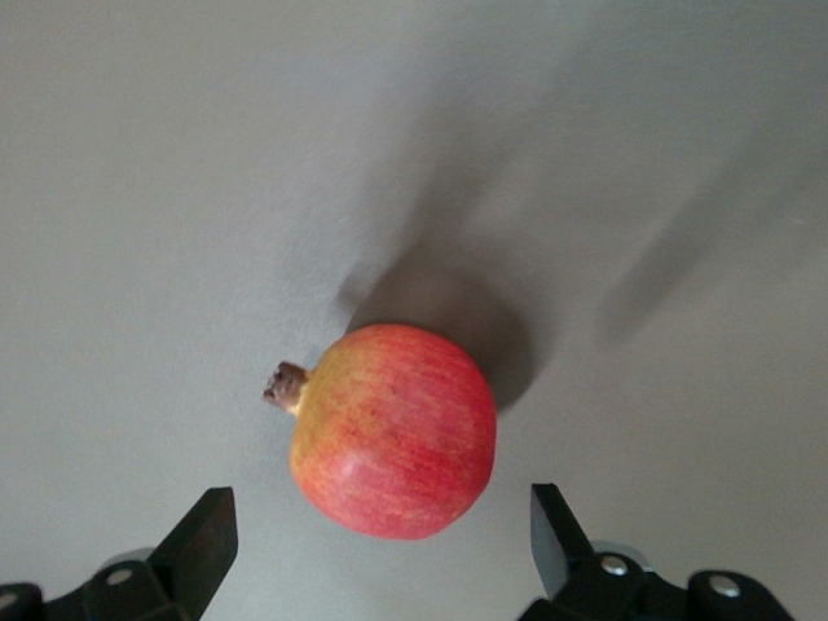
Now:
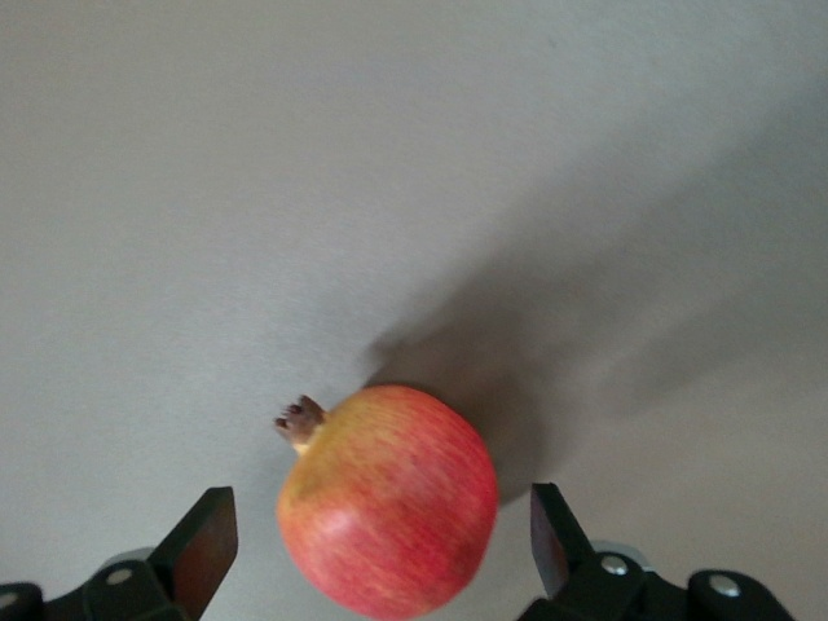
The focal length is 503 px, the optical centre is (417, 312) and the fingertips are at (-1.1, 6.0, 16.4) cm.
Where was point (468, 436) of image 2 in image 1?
[445, 352]
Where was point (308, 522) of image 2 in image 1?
[315, 473]
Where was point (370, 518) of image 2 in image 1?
[366, 453]
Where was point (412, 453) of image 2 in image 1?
[389, 384]
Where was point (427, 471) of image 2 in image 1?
[409, 396]
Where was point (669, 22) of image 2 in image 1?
out of view
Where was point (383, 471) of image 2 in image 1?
[366, 408]
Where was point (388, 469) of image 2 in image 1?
[370, 405]
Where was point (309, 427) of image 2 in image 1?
[295, 389]
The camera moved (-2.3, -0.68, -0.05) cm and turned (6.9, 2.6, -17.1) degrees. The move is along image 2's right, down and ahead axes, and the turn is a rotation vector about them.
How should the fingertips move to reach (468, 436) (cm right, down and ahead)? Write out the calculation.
Same point in image 1: (445, 352)
Lens distortion: small
With the camera's turn undone = (445, 352) rotated by (-6.9, -2.6, 17.1) degrees = (400, 416)
Shift in x = 400 - 468 = -68 px
Pixels from centre = 400 - 417 = -17 px
Depth = (focal length · move right - pixels from centre · move ahead) / shift = (503 · (-2.3) - (-17) · (-0.05)) / (-68) = (-1156.9 - 0.85) / (-68) = -1157.75 / (-68) = 17.0 cm
Right of the camera = (x - centre x) · depth / focal length = (468 - 417) · 17.0 / 503 = 1.7 cm
Down from the camera = (y - centre y) · depth / focal length = (436 - 312) · 17.0 / 503 = 4.2 cm
Offset = (right, down, depth) - fingertips = (1.7, 4.2, 17.0) - (-1.1, 6.0, 16.4) = (2.8, -1.8, 0.6) cm
Would closing now pinch that exact spot? maybe
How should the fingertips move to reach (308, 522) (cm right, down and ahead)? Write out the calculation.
Same point in image 1: (315, 473)
Lens distortion: small
With the camera's turn undone = (315, 473) rotated by (-6.9, -2.6, 17.1) degrees = (231, 501)
Shift in x = 231 - 308 = -77 px
Pixels from centre = 231 - 417 = -186 px
Depth = (focal length · move right - pixels from centre · move ahead) / shift = (503 · (-2.3) - (-186) · (-0.05)) / (-77) = (-1156.9 - 9.3) / (-77) = -1166.2 / (-77) = 15.1 cm
Right of the camera = (x - centre x) · depth / focal length = (308 - 417) · 15.1 / 503 = -3.3 cm
Down from the camera = (y - centre y) · depth / focal length = (522 - 312) · 15.1 / 503 = 6.3 cm
Offset = (right, down, depth) - fingertips = (-3.3, 6.3, 15.1) - (-1.1, 6.0, 16.4) = (-2.2, 0.3, -1.3) cm
Would closing now pinch that exact spot? maybe
